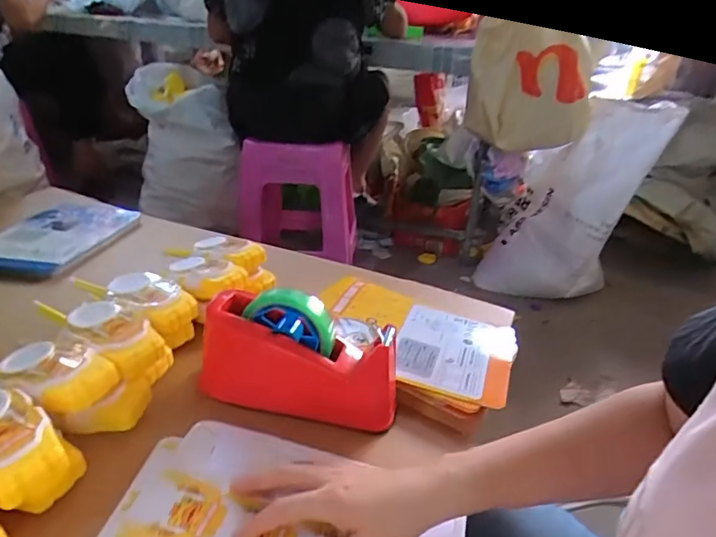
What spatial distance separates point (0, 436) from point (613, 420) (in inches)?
18.43

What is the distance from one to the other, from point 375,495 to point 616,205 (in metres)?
1.21

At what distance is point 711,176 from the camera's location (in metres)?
1.72

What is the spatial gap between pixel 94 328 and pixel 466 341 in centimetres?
41.0

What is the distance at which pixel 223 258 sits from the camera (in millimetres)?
648

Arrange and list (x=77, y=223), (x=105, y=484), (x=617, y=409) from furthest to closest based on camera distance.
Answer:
(x=77, y=223)
(x=105, y=484)
(x=617, y=409)

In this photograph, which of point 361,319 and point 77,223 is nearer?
point 361,319

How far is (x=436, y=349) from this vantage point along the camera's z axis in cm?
58.2

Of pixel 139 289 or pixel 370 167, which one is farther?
pixel 370 167

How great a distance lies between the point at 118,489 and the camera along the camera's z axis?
42.7 centimetres

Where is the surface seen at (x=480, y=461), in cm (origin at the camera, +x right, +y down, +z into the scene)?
(9.7, 15.2, 38.7)

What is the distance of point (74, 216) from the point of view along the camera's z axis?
0.90 metres

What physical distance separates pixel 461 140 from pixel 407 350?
4.856 ft

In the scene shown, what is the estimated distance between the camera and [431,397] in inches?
20.56

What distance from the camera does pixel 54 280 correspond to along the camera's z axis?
2.326ft

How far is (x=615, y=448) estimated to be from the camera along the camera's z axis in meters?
0.37

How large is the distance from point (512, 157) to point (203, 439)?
1260 millimetres

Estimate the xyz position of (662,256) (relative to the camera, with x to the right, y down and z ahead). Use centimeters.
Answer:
(102.3, -4.2, 163.5)

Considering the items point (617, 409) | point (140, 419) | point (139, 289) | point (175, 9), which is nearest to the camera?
point (617, 409)

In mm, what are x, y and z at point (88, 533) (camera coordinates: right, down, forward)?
(-216, 212, 398)

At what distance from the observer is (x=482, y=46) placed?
4.014ft

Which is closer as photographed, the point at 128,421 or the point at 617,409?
the point at 617,409

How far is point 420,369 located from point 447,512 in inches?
7.37
